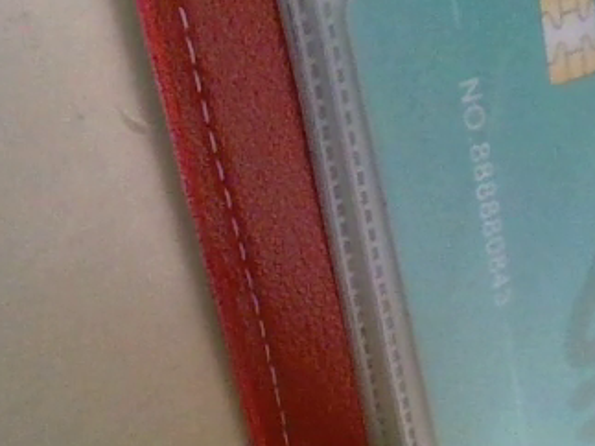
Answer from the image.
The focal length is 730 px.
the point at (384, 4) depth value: 2.8 inches
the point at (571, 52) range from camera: 3.2 inches
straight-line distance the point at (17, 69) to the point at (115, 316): 1.0 inches
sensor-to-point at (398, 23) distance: 2.8 inches
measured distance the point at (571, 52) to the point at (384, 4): 1.0 inches
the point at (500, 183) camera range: 3.2 inches
